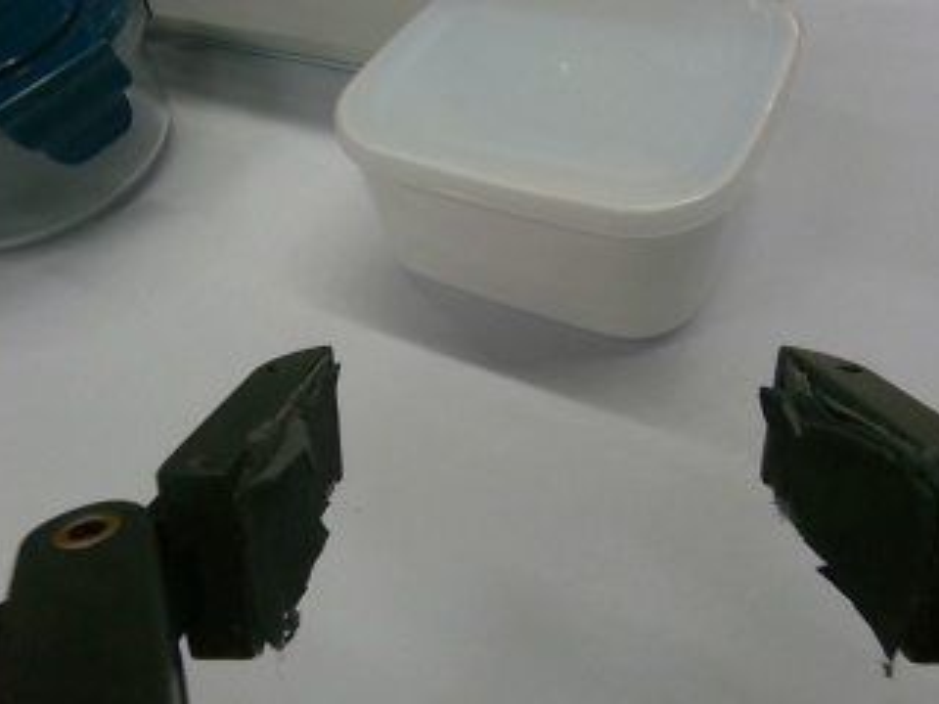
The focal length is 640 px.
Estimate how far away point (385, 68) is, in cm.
20.0
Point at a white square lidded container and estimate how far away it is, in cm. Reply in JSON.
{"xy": [582, 148], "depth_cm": 17.0}
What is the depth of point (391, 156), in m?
0.177
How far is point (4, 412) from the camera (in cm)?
22.3
